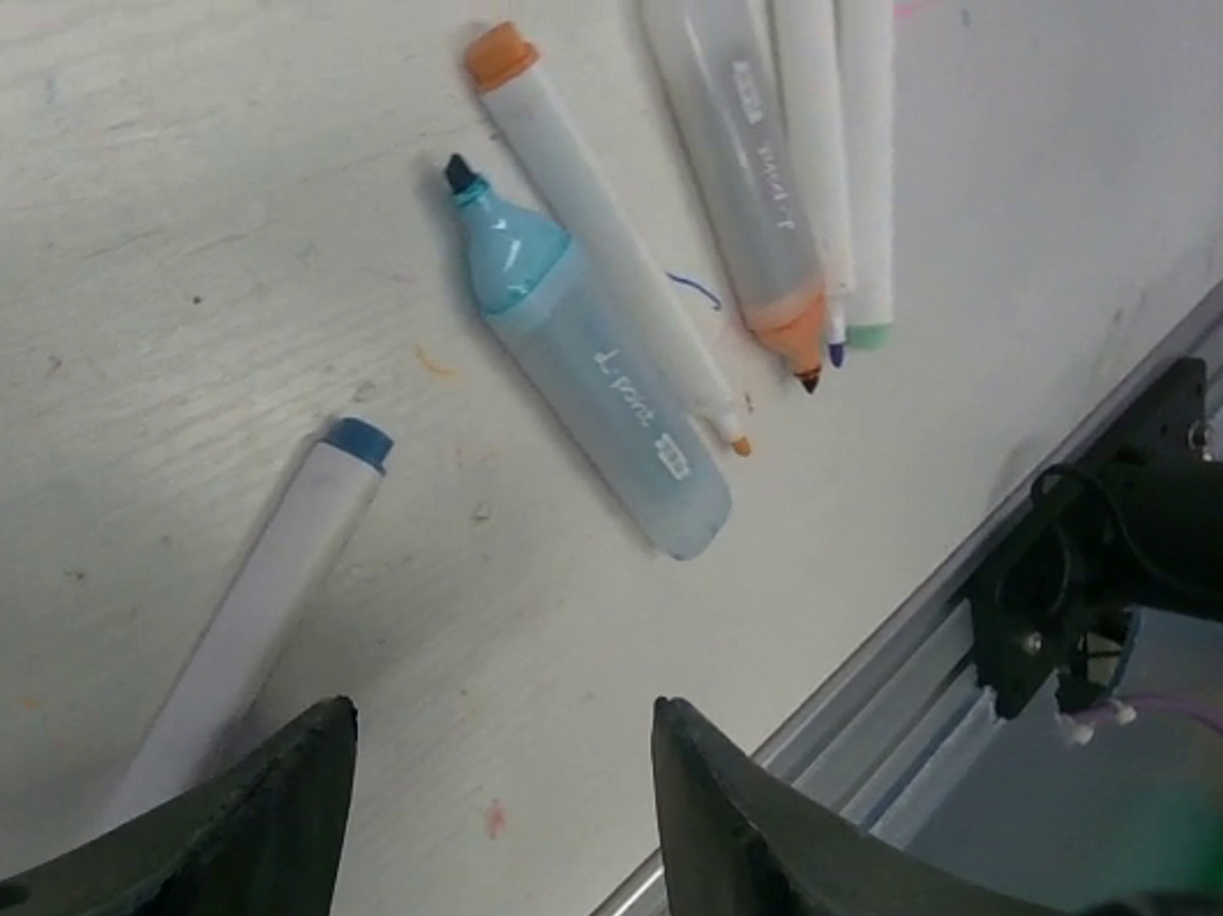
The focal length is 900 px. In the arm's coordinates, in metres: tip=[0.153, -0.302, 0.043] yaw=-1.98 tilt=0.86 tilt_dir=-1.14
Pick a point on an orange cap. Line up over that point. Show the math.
Orange cap: at (499, 56)
Going straight down, the gripper lands at: (393, 646)
Gap right in the image ≈ 0.021 m
Gap up in the image ≈ 0.107 m
Image right, in the arm's axes = (cos(yaw), sin(yaw)) = (cos(-1.98), sin(-1.98)) = (-0.398, -0.917)
Image up, in the arm's axes = (-sin(yaw), cos(yaw)) = (0.917, -0.398)
Move = gap right × image right + gap up × image up = 0.021 × (-0.398, -0.917) + 0.107 × (0.917, -0.398) = (0.090, -0.062) m
Goal = tip + move = (0.153, -0.302) + (0.090, -0.062) = (0.243, -0.364) m
Length of the move = √(0.090² + (-0.062)²) = 0.109 m
Already lined up (within 0.02 m)? 0.109 ≥ 0.02, so no
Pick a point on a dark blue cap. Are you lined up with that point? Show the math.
Dark blue cap: at (354, 437)
Going straight down, the gripper lands at: (393, 646)
Gap right in the image ≈ -0.008 m
Gap up in the image ≈ 0.042 m
Image right, in the arm's axes = (cos(yaw), sin(yaw)) = (cos(-1.98), sin(-1.98)) = (-0.398, -0.917)
Image up, in the arm's axes = (-sin(yaw), cos(yaw)) = (0.917, -0.398)
Move = gap right × image right + gap up × image up = -0.008 × (-0.398, -0.917) + 0.042 × (0.917, -0.398) = (0.042, -0.009) m
Goal = tip + move = (0.153, -0.302) + (0.042, -0.009) = (0.195, -0.311) m
Length of the move = √(0.042² + (-0.009)²) = 0.043 m
Lined up (within 0.02 m)? 0.043 ≥ 0.02, so no
